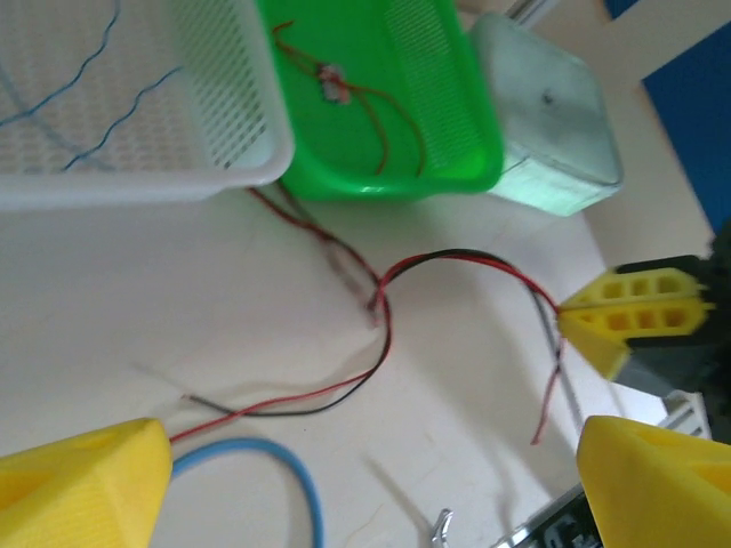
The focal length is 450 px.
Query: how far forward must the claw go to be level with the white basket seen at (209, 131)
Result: ~0.344 m
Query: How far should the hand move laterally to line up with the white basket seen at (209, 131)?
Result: 0.144 m left
